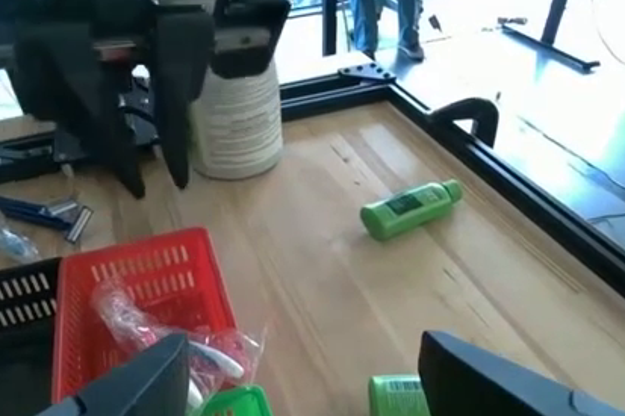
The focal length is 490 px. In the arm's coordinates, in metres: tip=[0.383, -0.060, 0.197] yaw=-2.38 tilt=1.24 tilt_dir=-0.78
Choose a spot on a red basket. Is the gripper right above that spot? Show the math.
Red basket: at (152, 276)
Spot straight below the gripper: below the picture
Error right in the picture ≈ -0.121 m
Error up in the picture ≈ 0.227 m
Picture right, in the arm's axes = (cos(yaw), sin(yaw)) = (cos(-2.38), sin(-2.38)) = (-0.724, -0.690)
Picture up, in the arm's axes = (-sin(yaw), cos(yaw)) = (0.690, -0.724)
Move = error right * picture right + error up * picture up = -0.121 * (-0.724, -0.690) + 0.227 * (0.690, -0.724) = (0.244, -0.081) m
Goal = tip + move = (0.383, -0.060) + (0.244, -0.081) = (0.627, -0.141) m
Length of the move = sqrt(0.244^2 + (-0.081)^2) = 0.257 m
Lined up (within 0.02 m)? 0.257 >= 0.02, so no
